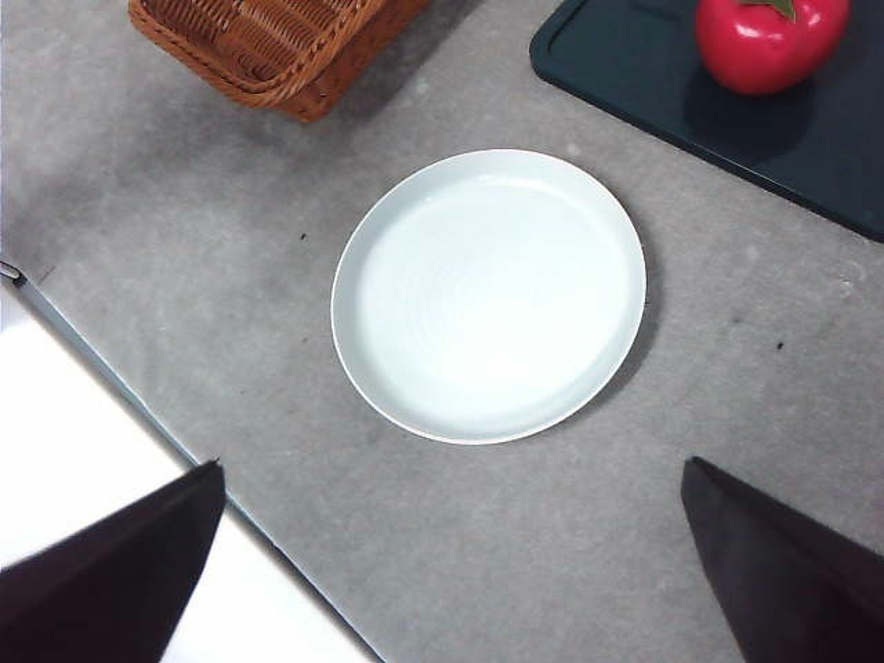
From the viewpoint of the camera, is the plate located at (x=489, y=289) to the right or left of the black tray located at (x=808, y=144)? Left
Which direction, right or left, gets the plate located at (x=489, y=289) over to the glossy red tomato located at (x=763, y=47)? Right
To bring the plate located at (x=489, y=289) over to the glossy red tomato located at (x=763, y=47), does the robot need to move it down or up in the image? Up
